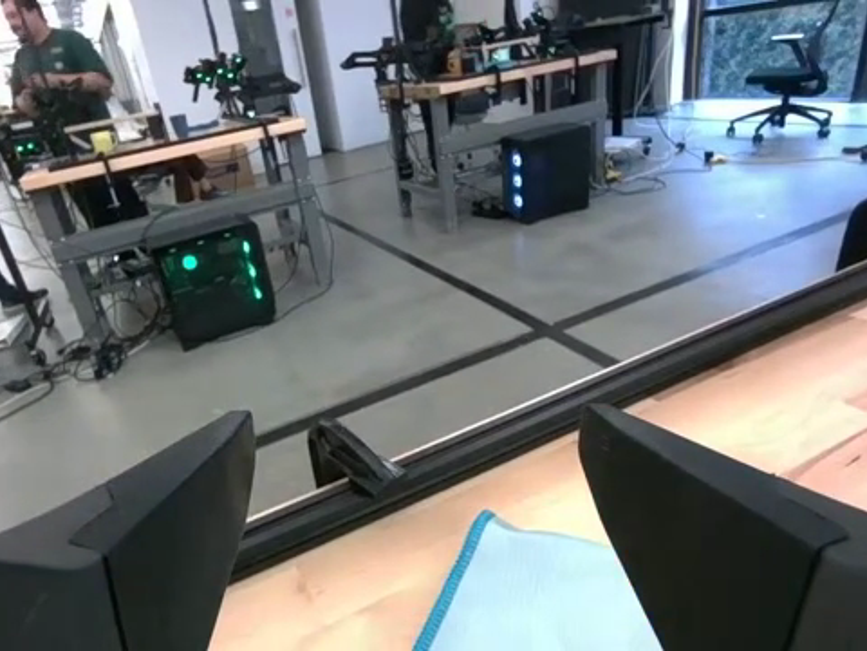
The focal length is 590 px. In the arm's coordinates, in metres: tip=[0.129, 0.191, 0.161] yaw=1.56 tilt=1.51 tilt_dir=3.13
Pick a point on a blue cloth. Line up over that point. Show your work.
Blue cloth: at (537, 595)
Spot straight below the gripper: below the image
Error right in the image: about 0.053 m
Error up in the image: about 0.109 m
Image right, in the arm's axes = (cos(yaw), sin(yaw)) = (cos(1.56), sin(1.56)) = (0.011, 1.000)
Image up, in the arm's axes = (-sin(yaw), cos(yaw)) = (-1.000, 0.011)
Move = error right * image right + error up * image up = 0.053 * (0.011, 1.000) + 0.109 * (-1.000, 0.011) = (-0.108, 0.054) m
Target = tip + move = (0.129, 0.191) + (-0.108, 0.054) = (0.021, 0.245) m
Length of the move = sqrt((-0.108)^2 + 0.054^2) = 0.121 m
Lined up before moving (within 0.02 m)? 0.121 >= 0.02, so no
